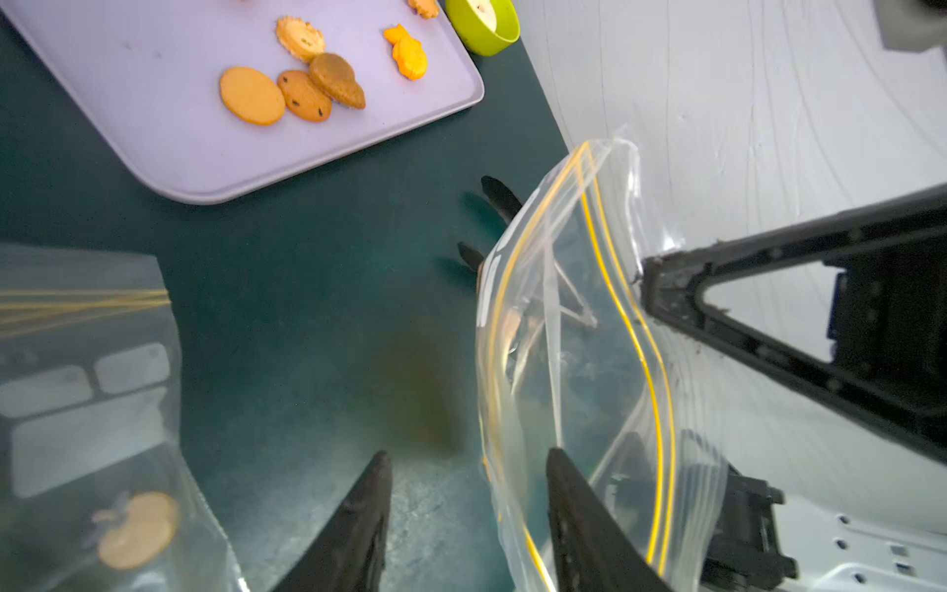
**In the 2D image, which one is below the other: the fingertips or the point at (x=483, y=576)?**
The point at (x=483, y=576)

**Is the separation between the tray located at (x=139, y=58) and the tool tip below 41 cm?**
Yes

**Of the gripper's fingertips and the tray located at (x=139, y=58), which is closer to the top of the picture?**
The tray located at (x=139, y=58)

